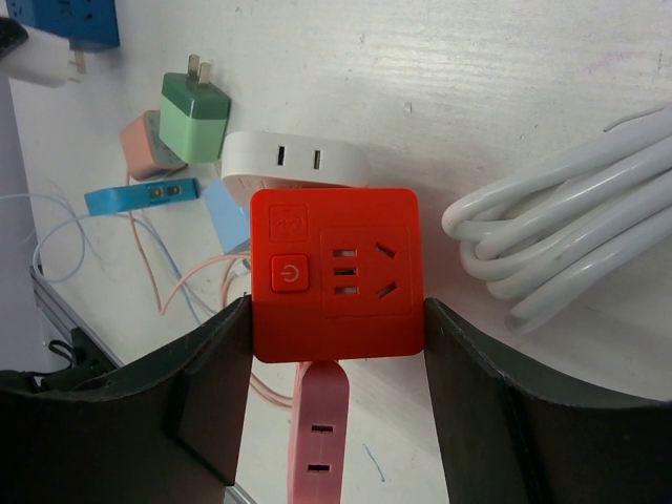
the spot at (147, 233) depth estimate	37.6 cm
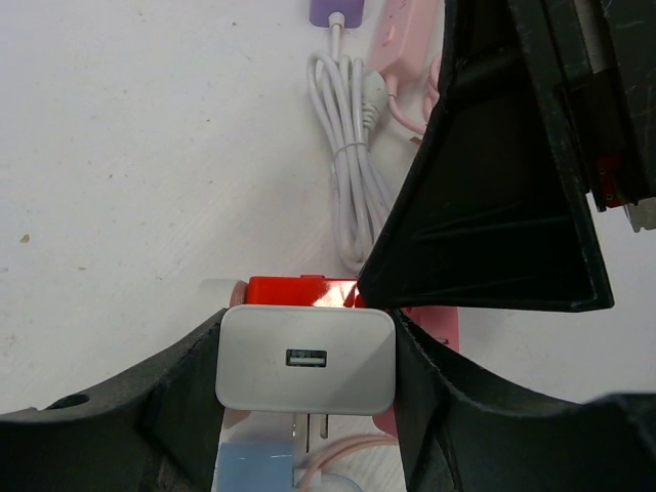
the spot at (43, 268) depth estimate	27.3 cm
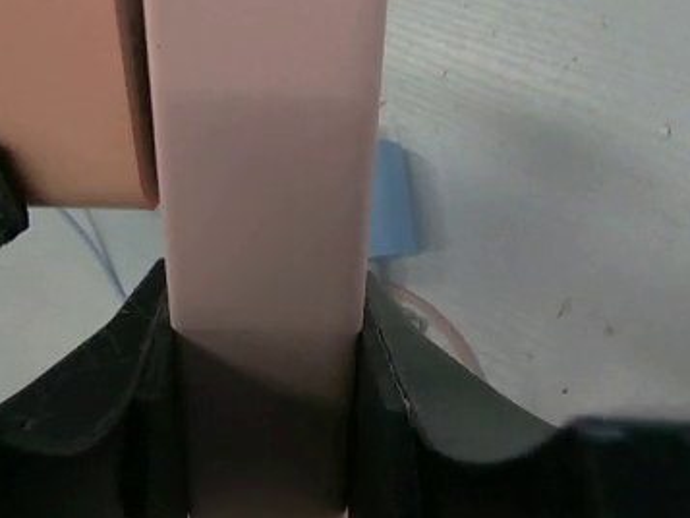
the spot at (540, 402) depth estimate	26.7 cm
